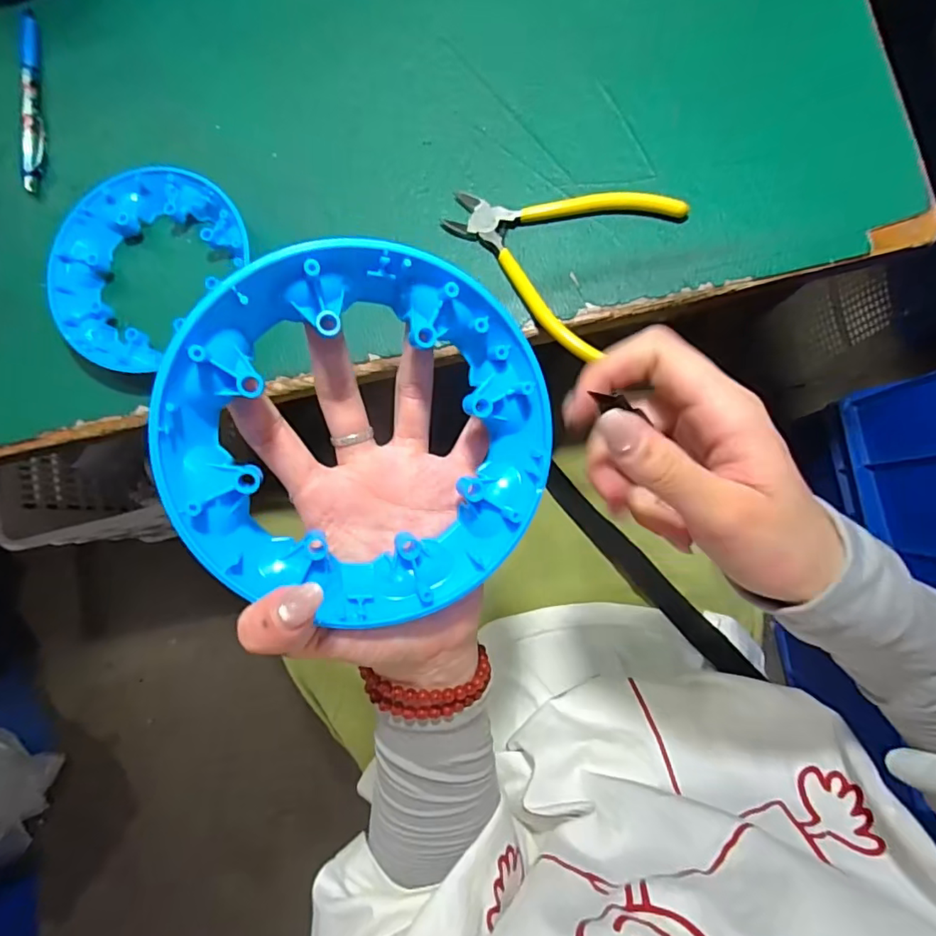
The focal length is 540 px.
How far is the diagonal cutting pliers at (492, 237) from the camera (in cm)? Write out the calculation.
Opposite edges: (441, 221), (683, 221)
Physical size across the line of sight ≈ 15.5 cm
Apparent size = 683 - 441 = 242 px
Distance from the camera = focal length * physical size / apparent size = 540 * 15.5 / 242 = 34.6 cm
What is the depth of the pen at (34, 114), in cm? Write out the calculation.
Opposite edges: (31, 10), (34, 196)
Physical size across the line of sight ≈ 13.6 cm
Apparent size = sqrt((34 - 31)^2 + (196 - 10)^2) = 186 px
Distance from the camera = focal length * physical size / apparent size = 540 * 13.6 / 186 = 39.5 cm
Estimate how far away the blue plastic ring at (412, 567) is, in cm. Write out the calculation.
Opposite edges: (147, 434), (554, 434)
Physical size across the line of sight ≈ 15.2 cm
Apparent size = 554 - 147 = 407 px
Distance from the camera = focal length * physical size / apparent size = 540 * 15.2 / 407 = 20.2 cm
